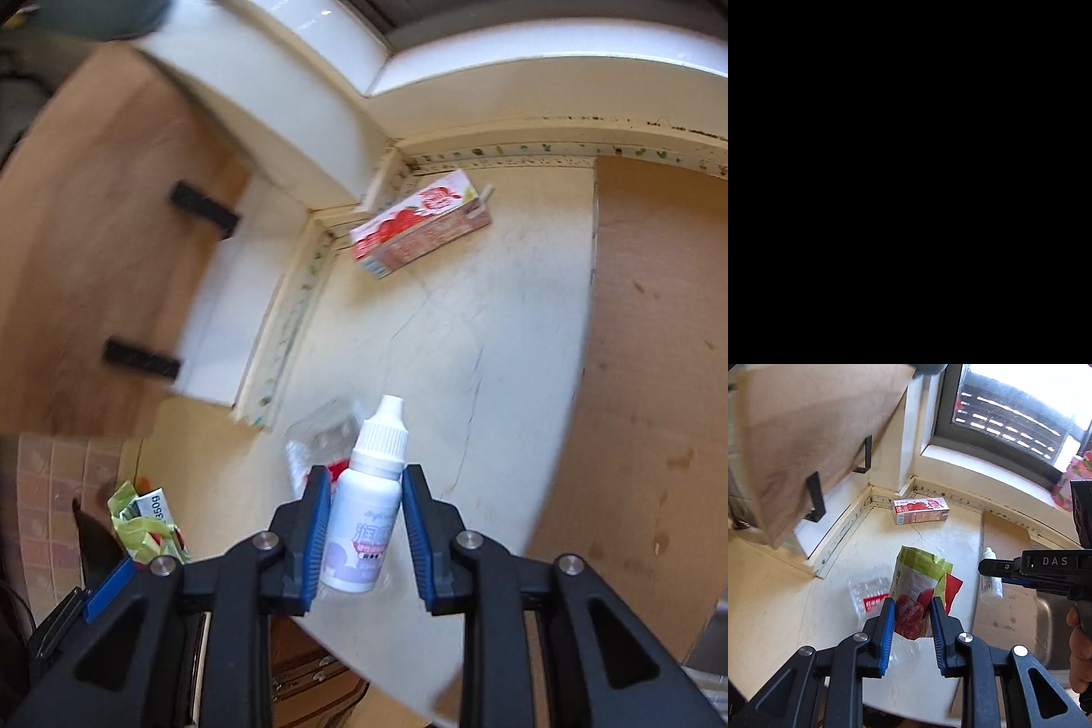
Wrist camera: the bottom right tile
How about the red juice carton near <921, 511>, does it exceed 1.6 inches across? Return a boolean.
True
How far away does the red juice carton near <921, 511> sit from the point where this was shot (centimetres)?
42
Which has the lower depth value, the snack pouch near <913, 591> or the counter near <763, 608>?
snack pouch
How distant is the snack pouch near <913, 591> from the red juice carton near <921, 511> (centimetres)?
33
